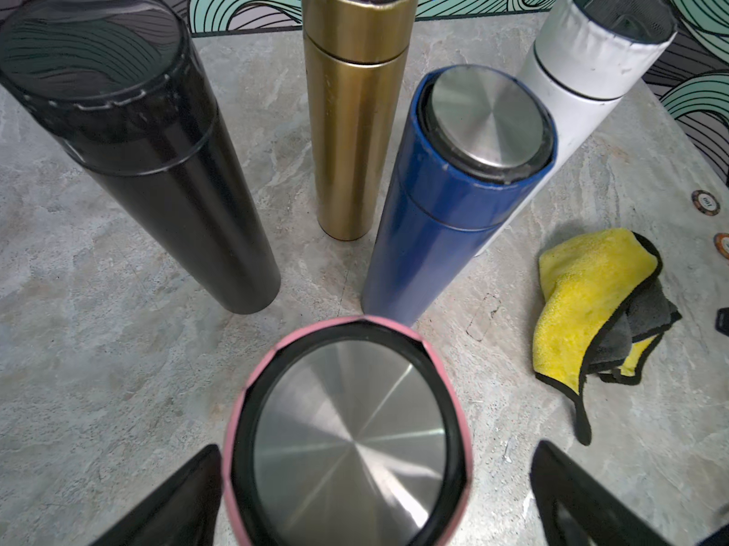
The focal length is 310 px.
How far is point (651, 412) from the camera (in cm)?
32.2
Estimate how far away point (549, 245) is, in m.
0.383
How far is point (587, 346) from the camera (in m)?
0.321
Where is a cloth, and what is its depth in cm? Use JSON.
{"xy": [609, 313], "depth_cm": 31.5}
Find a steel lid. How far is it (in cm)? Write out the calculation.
Position in the image: (490, 120)
Opposite edges: (430, 91), (551, 147)
Size in pixels = sqrt((551 - 430)^2 + (147 - 91)^2) = 133 px
Actual size: about 5.3 cm
Distance from the camera = focal length * actual size / size in pixels = 310 * 5.3 / 133 = 12.4 cm
